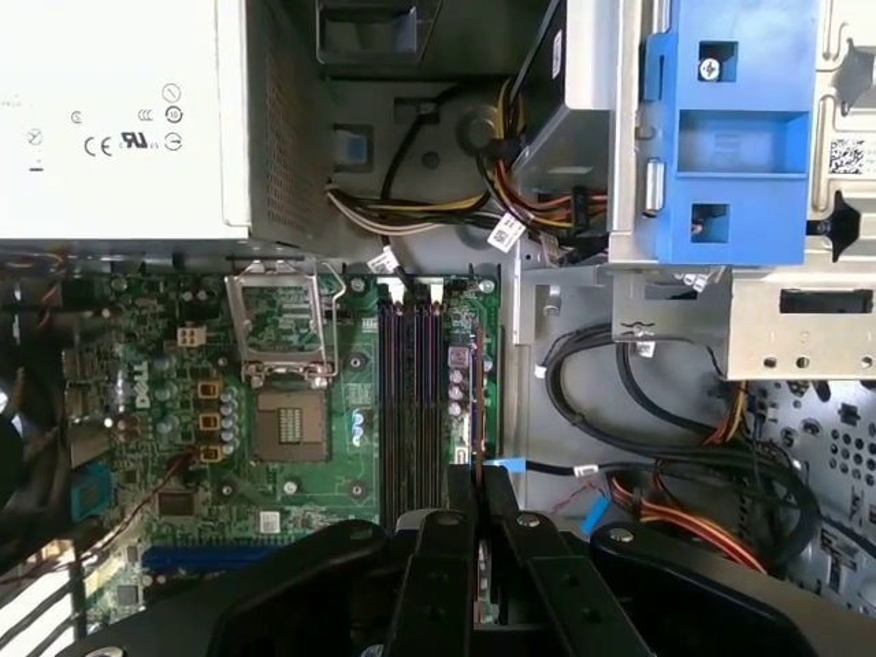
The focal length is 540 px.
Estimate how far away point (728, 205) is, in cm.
15.0
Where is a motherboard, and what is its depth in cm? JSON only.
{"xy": [233, 459], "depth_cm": 31.1}
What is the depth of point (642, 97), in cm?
15.4
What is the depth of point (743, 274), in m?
0.160
